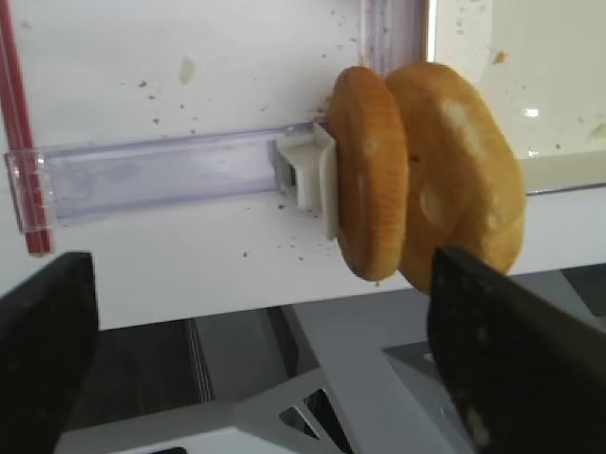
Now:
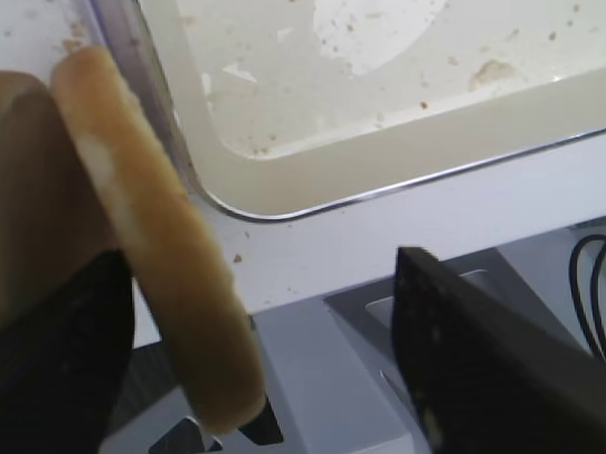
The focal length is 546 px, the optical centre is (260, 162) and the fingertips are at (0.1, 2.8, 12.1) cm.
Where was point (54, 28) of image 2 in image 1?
[349, 57]
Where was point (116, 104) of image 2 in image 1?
[466, 86]
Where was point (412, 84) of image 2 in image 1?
[553, 130]
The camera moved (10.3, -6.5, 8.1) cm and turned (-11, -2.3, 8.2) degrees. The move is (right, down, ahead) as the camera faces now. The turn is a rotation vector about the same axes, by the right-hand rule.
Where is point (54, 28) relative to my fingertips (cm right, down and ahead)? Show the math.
In image 1: (349, 57)
Lens distortion: small
Corrected for the turn = (349, 57) rotated by (11, 2.3, -8.2) degrees = (353, -73)
Parallax in x = 353 - 54 = 299 px
Pixels from centre = 353 - 260 = 93 px
Depth = (focal length * move right - pixels from centre * move ahead) / parallax = (546 * 10.3 - 93 * 8.1) / 299 = (5623.8 - 753.3) / 299 = 4870.5 / 299 = 16.3 cm
Right of the camera = (x - centre x) * depth / focal length = (54 - 260) * 16.3 / 546 = -6.1 cm
Down from the camera = (y - centre y) * depth / focal length = (28 - 162) * 16.3 / 546 = -4.0 cm
From the fingertips = (right, down, depth) - fingertips = (-6.1, -4.0, 16.3) - (0.1, 2.8, 12.1) = (-6.2, -6.8, 4.2) cm
Between the fingers? no
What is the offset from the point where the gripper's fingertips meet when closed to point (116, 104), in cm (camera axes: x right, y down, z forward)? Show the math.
In image 1: (466, 86)
Lens distortion: small
Corrected for the turn = (466, 86) rotated by (11, 2.3, -8.2) degrees = (481, -60)
Parallax in x = 481 - 116 = 365 px
Pixels from centre = 481 - 260 = 221 px
Depth = (focal length * move right - pixels from centre * move ahead) / parallax = (546 * 10.3 - 221 * 8.1) / 365 = (5623.8 - 1790.1) / 365 = 3833.7 / 365 = 10.5 cm
Right of the camera = (x - centre x) * depth / focal length = (116 - 260) * 10.5 / 546 = -2.8 cm
Down from the camera = (y - centre y) * depth / focal length = (104 - 162) * 10.5 / 546 = -1.1 cm
From the fingertips = (right, down, depth) - fingertips = (-2.8, -1.1, 10.5) - (0.1, 2.8, 12.1) = (-2.9, -3.9, -1.6) cm
Between the fingers? no
